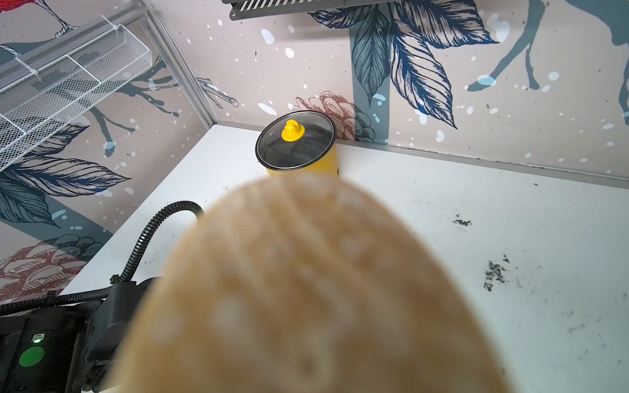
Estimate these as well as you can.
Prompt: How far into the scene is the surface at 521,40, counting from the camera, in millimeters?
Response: It's 380 millimeters away.

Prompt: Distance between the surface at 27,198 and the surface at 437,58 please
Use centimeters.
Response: approx 91.6 centimeters

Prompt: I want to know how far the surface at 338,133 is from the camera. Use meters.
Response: It's about 0.669 meters away.

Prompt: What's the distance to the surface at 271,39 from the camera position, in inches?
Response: Looks like 21.6 inches.

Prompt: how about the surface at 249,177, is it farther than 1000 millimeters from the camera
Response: No.

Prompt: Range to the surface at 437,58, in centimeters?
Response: Its depth is about 44.5 centimeters.

